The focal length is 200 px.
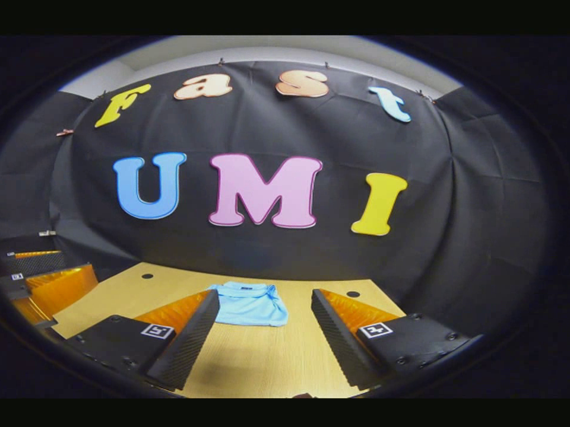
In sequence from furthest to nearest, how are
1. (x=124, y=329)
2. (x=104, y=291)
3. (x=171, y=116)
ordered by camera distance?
(x=171, y=116), (x=104, y=291), (x=124, y=329)

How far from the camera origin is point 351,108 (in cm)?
60.2

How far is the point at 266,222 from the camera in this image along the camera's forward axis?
719 mm

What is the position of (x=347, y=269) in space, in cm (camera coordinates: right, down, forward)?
(27.4, 26.3, 78.1)

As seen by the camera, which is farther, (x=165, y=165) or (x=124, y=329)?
(x=165, y=165)

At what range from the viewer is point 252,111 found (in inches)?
23.91

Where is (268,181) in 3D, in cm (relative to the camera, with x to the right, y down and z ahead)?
(-5.4, -13.0, 67.6)

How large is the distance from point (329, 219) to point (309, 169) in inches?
8.60

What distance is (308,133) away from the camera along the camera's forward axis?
635mm

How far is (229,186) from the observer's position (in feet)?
2.208

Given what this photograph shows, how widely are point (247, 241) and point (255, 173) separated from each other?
29.2 cm

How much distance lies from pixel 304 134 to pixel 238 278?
2.268ft

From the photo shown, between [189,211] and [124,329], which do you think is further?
[189,211]

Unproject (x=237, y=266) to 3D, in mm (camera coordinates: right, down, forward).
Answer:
(-196, 249, 771)

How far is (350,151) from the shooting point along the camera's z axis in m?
0.649

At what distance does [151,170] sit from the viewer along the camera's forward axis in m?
0.656

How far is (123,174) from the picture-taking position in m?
0.615

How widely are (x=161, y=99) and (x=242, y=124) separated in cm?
46.6

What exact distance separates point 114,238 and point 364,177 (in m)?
1.134

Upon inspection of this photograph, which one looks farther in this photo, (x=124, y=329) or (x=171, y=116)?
(x=171, y=116)

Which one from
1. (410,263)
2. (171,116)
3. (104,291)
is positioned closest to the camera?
(104,291)

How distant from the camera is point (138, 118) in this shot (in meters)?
0.592

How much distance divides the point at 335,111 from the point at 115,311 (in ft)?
3.567
